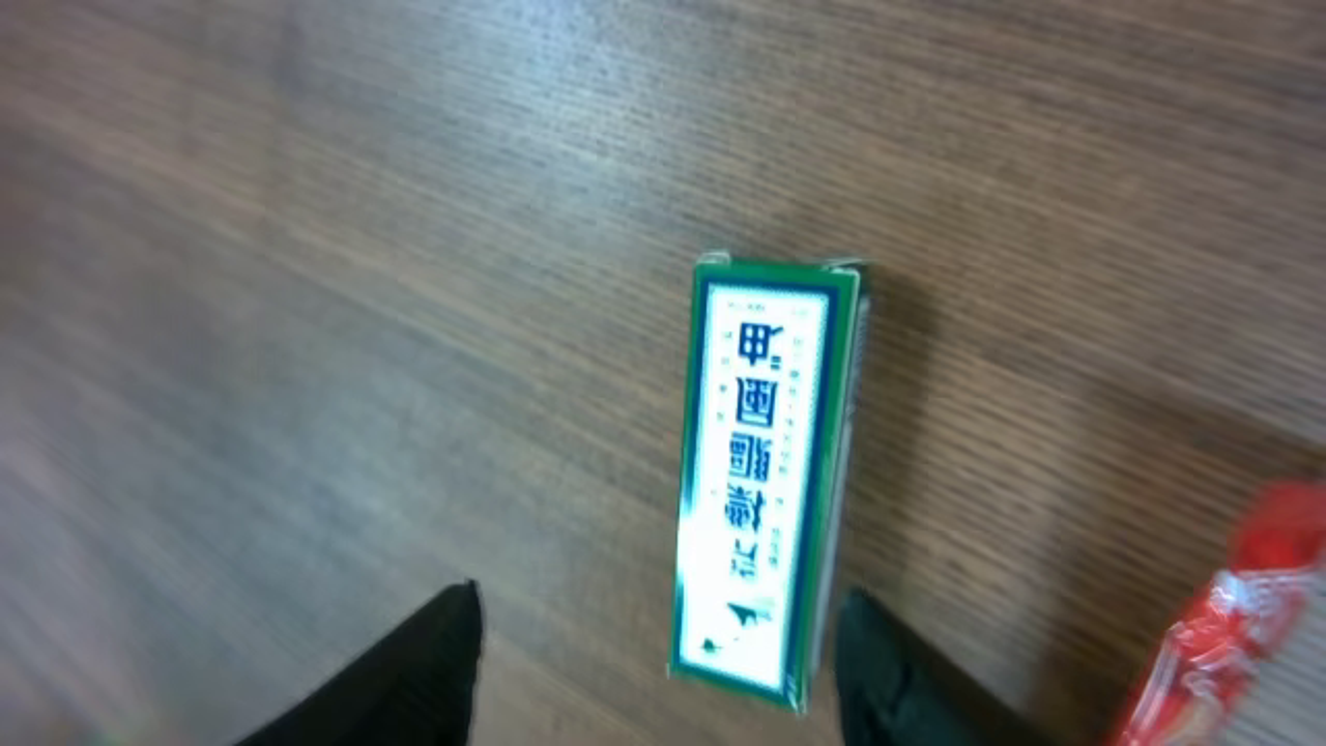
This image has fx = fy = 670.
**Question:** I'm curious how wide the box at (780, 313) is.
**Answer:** 32 millimeters.

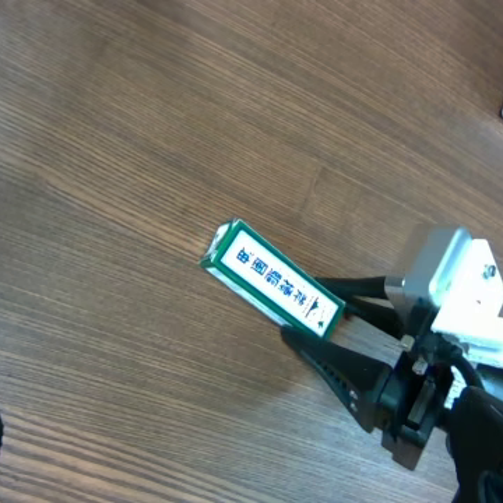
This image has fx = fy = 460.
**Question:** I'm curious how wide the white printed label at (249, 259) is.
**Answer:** 22 millimeters.

